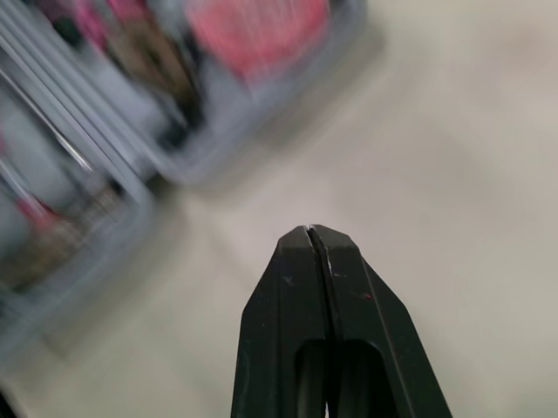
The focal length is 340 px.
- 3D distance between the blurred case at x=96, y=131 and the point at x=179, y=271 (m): 0.07
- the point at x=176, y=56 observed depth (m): 0.15
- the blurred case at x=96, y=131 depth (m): 0.15
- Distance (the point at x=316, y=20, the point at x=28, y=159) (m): 0.14
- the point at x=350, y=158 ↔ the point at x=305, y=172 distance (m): 0.02
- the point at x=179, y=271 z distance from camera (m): 0.14
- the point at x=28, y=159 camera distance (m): 0.15
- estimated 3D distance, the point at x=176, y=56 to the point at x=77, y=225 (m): 0.08
